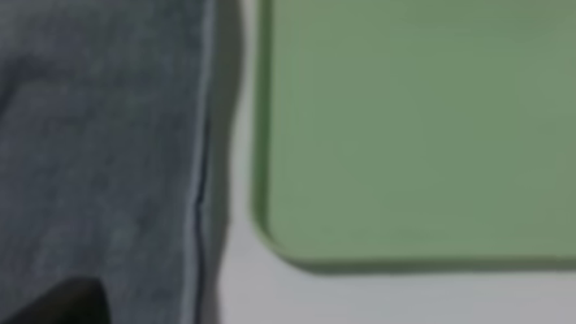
- For alignment with the tray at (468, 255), would you move the gripper left or right?
- Right
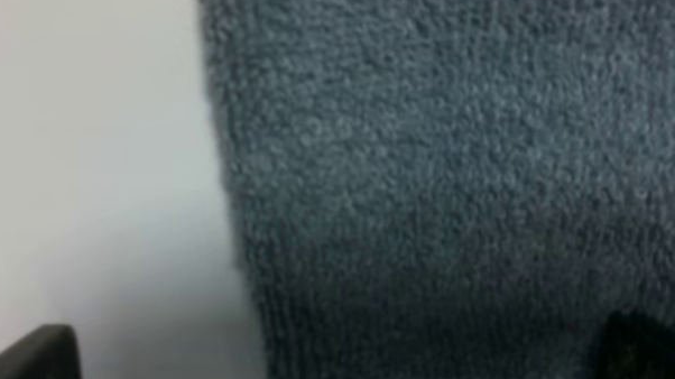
- For alignment with the grey towel at (440, 148), would you move the gripper left or right?
- Right
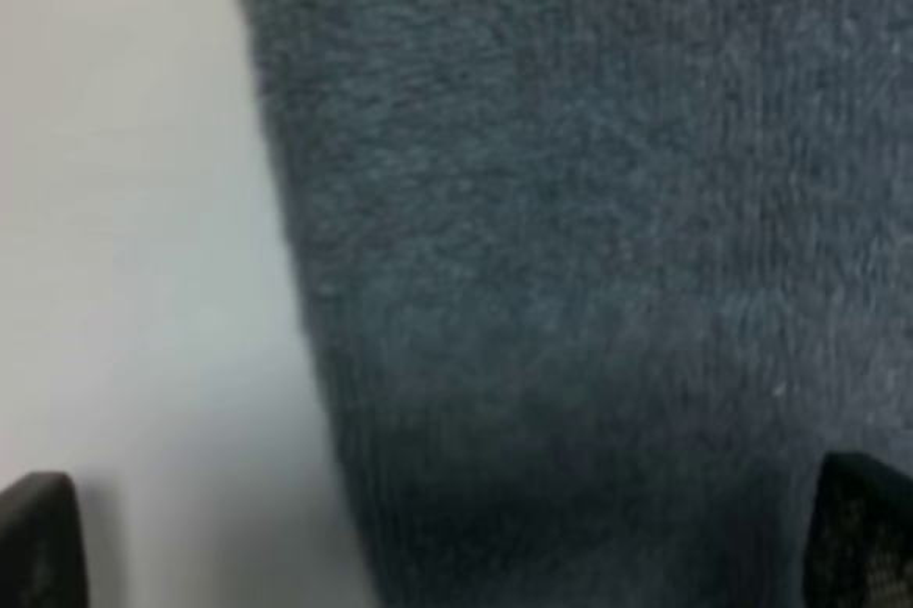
- For alignment with the towel at (585, 272), would you move the gripper left or right?
- Right
